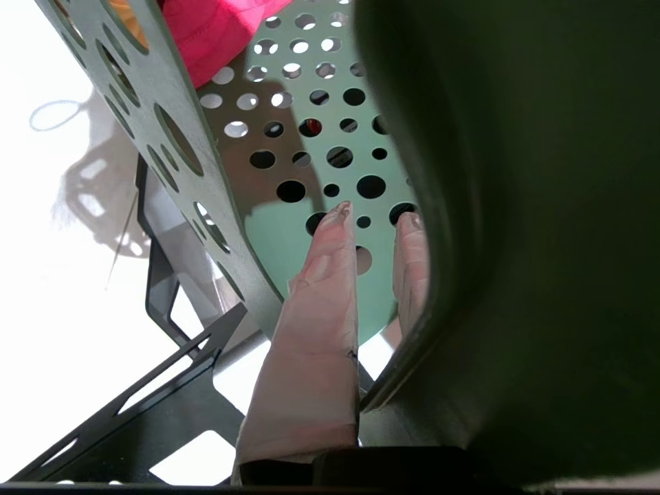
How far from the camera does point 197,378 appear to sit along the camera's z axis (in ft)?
1.289

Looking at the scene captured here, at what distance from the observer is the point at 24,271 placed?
725 mm

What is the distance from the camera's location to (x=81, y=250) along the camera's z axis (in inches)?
28.62

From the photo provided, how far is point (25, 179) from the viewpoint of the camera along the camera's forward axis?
0.684 metres

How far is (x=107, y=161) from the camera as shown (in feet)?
2.313

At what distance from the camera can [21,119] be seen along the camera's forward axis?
0.655 m

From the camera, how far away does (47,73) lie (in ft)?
2.119
